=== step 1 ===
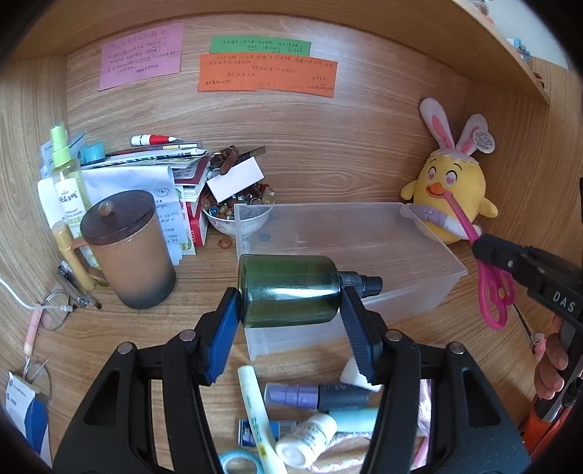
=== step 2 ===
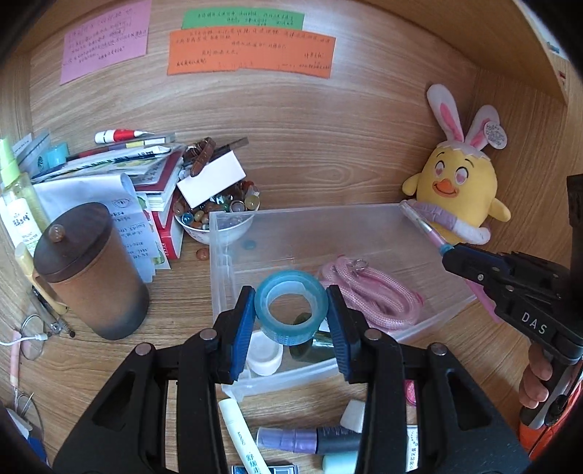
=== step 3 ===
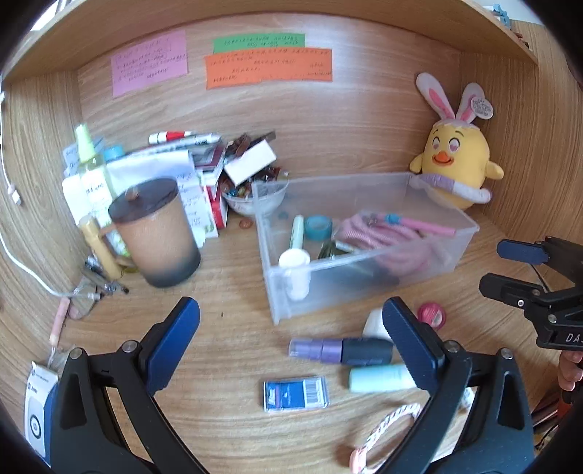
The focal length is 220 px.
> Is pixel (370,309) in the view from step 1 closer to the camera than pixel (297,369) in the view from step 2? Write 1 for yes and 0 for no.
0
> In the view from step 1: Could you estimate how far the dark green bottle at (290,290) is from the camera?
about 109 millimetres
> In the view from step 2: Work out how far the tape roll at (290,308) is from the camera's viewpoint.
about 227 millimetres
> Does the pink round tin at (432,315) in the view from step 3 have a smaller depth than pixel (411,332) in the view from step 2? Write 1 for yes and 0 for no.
0
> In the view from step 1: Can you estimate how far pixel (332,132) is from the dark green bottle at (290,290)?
about 315 millimetres
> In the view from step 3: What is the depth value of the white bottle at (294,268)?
about 168 millimetres
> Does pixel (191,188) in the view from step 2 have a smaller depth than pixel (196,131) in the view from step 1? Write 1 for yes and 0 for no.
1
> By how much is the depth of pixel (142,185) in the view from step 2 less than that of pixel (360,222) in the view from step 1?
152 millimetres
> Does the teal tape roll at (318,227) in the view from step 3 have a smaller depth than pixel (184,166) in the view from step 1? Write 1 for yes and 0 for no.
0
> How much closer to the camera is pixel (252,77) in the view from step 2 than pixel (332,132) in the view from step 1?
119 millimetres
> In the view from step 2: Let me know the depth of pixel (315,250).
about 283 millimetres
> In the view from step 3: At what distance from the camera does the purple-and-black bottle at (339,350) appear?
about 163 millimetres
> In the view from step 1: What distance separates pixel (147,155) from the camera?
about 213 millimetres
